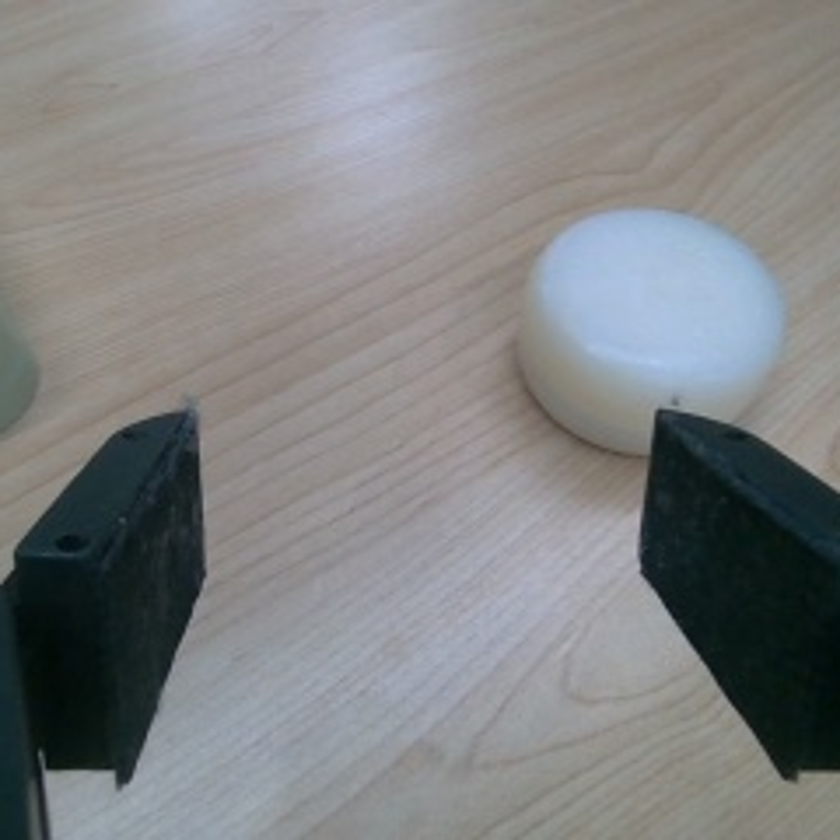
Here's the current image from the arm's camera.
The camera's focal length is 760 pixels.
Determine the physical width of the white ball. -> 6.2 cm.
Please report the distance between the lens and the white ball. -> 18.9 cm.
